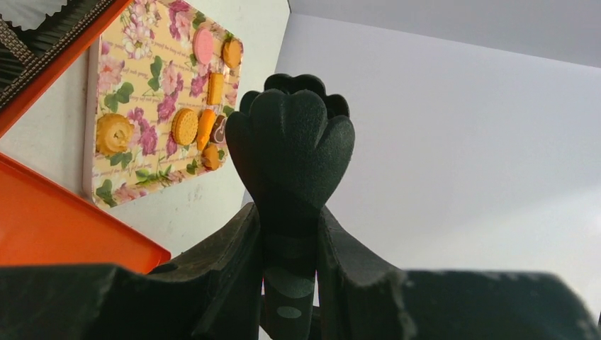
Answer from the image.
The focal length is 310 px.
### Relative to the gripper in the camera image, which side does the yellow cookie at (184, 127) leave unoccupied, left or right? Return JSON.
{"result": "right"}

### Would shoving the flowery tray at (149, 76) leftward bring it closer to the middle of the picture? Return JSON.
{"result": "no"}

